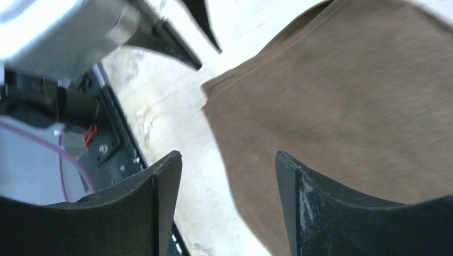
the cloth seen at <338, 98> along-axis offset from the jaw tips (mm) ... 94
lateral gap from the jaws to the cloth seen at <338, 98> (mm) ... right 113
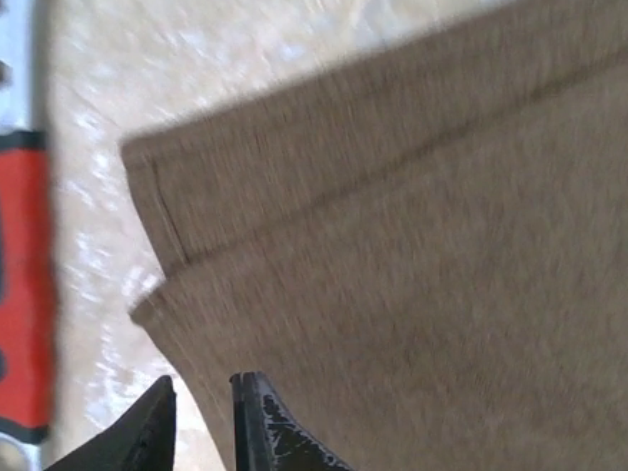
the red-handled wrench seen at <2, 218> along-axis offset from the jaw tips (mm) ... 67
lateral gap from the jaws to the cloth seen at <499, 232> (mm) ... right 86
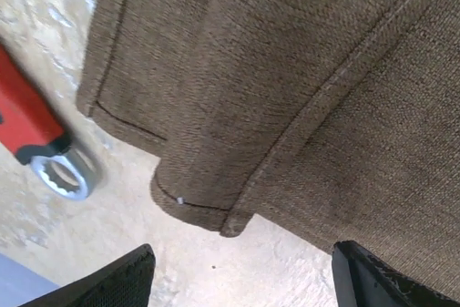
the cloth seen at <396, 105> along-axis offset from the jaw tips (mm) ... 20
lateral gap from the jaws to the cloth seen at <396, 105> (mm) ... right 48
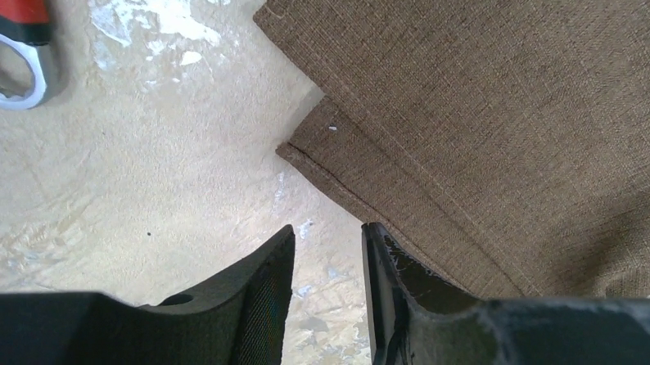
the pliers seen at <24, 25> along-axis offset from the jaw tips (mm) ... 33
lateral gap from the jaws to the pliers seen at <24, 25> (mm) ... left 102
